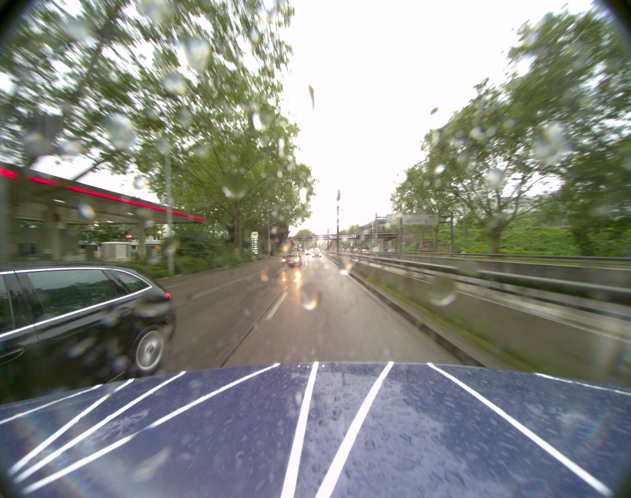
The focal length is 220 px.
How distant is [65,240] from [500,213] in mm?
47019

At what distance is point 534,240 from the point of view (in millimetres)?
44688

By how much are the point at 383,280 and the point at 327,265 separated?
46.2ft

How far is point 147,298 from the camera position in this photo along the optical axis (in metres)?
3.08

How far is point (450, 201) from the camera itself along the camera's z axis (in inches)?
1710

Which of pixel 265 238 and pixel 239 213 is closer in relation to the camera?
pixel 239 213

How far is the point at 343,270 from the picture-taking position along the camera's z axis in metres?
16.2

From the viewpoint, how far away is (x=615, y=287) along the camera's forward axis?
24.9 feet

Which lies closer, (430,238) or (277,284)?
(277,284)

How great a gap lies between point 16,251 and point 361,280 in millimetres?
14369

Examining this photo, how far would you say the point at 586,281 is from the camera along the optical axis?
8393 millimetres

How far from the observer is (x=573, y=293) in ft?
28.9

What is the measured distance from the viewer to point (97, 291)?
8.08ft

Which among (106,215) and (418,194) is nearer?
(106,215)

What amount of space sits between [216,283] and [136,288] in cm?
845

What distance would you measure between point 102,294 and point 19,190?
443 inches

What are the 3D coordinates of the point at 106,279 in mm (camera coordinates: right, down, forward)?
(-2480, 331, 2617)

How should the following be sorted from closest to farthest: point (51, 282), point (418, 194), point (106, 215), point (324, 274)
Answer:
point (51, 282), point (324, 274), point (106, 215), point (418, 194)

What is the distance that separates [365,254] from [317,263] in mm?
26024

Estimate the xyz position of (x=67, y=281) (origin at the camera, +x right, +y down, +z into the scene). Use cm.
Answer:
(-249, 30, 221)

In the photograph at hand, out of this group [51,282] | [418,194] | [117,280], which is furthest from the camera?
[418,194]

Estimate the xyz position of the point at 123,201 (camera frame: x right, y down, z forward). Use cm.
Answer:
(-1427, -370, 1632)

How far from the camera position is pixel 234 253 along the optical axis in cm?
2541
